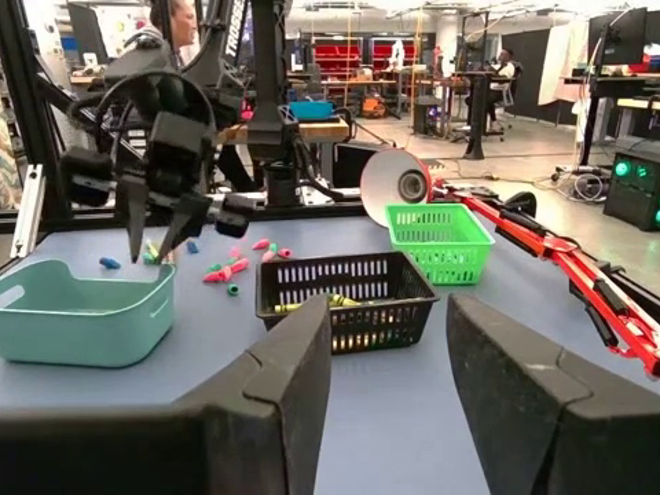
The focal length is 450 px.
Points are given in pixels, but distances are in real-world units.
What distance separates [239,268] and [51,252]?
0.292 metres

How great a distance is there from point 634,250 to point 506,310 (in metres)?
2.901

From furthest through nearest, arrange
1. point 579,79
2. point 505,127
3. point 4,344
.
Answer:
point 505,127, point 579,79, point 4,344

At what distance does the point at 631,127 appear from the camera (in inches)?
135.70

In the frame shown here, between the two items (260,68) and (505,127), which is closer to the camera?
(260,68)

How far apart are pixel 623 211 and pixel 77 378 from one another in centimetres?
376.7

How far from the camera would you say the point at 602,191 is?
138.90 inches

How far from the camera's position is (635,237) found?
2.963 meters

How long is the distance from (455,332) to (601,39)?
13.822 ft

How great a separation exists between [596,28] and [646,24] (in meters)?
0.354

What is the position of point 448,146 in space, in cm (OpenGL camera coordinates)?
(118.8, 100.6, -441.5)

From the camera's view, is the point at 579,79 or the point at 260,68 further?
the point at 579,79

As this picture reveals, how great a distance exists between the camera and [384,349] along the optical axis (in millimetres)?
399

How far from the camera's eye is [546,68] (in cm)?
408.9

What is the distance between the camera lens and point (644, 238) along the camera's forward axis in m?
2.933

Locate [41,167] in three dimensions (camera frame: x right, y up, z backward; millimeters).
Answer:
(-440, 123, -693)

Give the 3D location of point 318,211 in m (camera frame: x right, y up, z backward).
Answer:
(-0.019, 0.062, -0.770)

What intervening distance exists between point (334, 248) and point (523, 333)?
554 millimetres

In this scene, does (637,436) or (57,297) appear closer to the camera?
(637,436)

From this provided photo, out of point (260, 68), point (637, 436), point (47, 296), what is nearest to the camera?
point (637, 436)

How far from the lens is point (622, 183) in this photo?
322.1 centimetres

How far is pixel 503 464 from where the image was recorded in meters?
0.075

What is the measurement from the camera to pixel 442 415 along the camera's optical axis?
0.321 metres
